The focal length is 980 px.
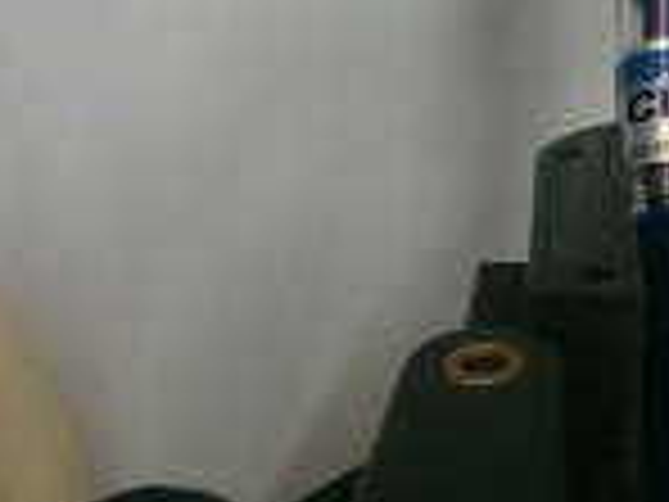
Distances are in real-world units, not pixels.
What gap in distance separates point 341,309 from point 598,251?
0.08 metres

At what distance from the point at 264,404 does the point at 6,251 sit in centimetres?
4.9

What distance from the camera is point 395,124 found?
0.543ft

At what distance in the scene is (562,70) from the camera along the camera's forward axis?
0.534ft

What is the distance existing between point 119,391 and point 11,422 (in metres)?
0.03

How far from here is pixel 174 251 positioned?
6.53 inches

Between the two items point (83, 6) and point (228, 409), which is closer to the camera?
point (228, 409)

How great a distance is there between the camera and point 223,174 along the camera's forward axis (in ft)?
0.55

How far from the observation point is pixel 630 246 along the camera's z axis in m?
0.08

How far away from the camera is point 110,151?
0.17 meters

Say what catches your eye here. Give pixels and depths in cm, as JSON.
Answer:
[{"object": "blue click pen", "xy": [666, 42], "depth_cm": 9.0}]

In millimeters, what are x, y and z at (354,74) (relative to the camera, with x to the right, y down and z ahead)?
(4, -30, 170)

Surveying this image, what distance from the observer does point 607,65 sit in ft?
0.53

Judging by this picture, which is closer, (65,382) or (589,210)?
(589,210)

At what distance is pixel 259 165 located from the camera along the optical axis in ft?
0.55

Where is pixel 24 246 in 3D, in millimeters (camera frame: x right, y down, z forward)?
(-47, -1, 171)

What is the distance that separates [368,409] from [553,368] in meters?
0.09
